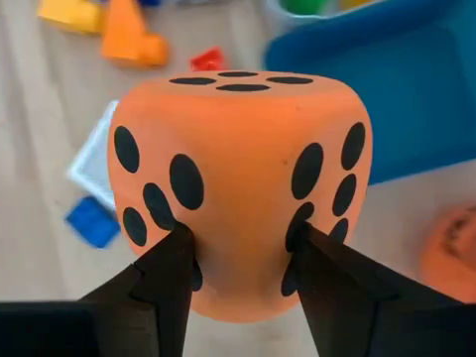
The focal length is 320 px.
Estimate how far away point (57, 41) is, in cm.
33.6
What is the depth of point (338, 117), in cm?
9.3
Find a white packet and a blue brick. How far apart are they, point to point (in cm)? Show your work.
White packet: pixel (94, 165), depth: about 31.4 cm
Blue brick: pixel (91, 219), depth: about 31.6 cm
Offset across the image: about 5.4 cm
Depth offset = 31.6 - 31.4 = 0.2 cm
Distance = sqrt(offset across the image^2 + depth offset^2) = sqrt(5.4^2 + 0.2^2) = 5.4 cm
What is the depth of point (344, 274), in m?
0.069
